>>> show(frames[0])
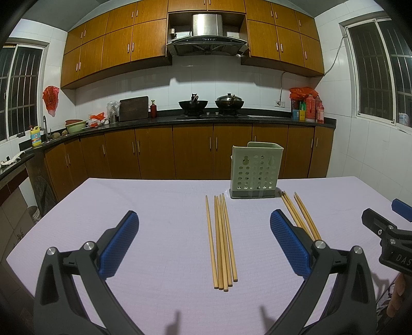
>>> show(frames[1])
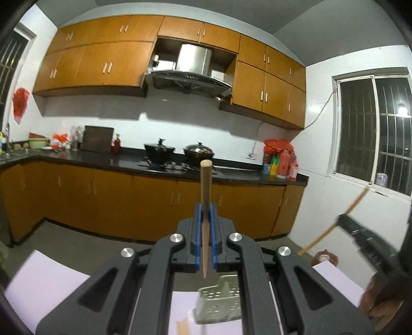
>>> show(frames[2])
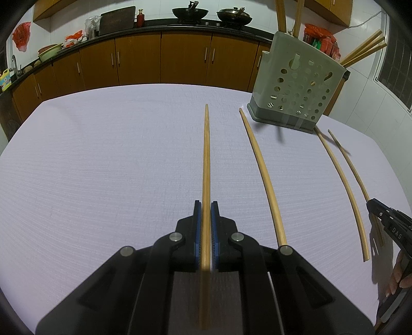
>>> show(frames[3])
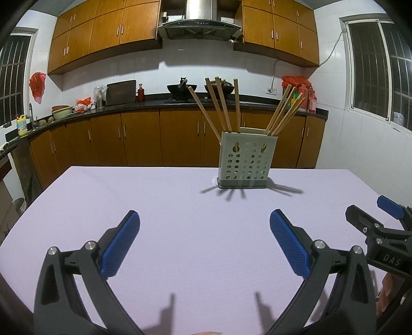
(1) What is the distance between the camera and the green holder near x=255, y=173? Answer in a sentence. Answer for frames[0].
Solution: It's roughly 0.40 m from the lens.
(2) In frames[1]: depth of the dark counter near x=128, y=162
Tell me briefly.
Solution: 1.37 m, roughly.
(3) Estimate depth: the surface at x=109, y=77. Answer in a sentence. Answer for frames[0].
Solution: The surface at x=109, y=77 sits about 1.68 m away.
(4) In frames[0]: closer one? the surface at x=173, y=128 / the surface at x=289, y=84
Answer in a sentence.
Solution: It's the surface at x=173, y=128.
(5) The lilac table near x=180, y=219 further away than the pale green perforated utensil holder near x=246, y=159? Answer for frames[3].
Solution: No.
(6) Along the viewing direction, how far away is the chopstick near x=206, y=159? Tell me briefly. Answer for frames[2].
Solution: About 0.17 m from the camera.
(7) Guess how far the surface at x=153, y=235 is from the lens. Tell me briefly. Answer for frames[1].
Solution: Close to 1.37 m.
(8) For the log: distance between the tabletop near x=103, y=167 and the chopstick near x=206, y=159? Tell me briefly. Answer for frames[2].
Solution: Straight line: 0.12 m.
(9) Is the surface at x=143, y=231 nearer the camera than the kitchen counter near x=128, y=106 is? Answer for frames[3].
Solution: Yes.
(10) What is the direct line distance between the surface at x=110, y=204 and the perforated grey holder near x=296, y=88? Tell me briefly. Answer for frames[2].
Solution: 0.28 m or so.
